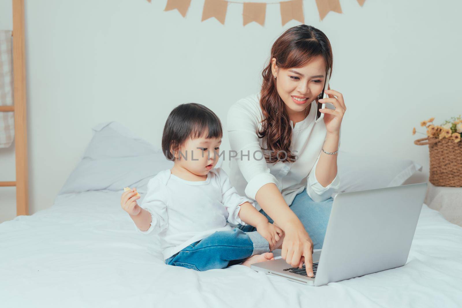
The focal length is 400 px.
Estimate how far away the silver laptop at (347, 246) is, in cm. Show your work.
Endpoints: (251, 265), (416, 227)
True size ≈ 35.1 cm
Size in pixels = √((416 − 251)² + (265 − 227)²) = 169 px
Distance = focal length × true size ÷ size in pixels = 400 × 35.1 ÷ 169 = 83.1 cm
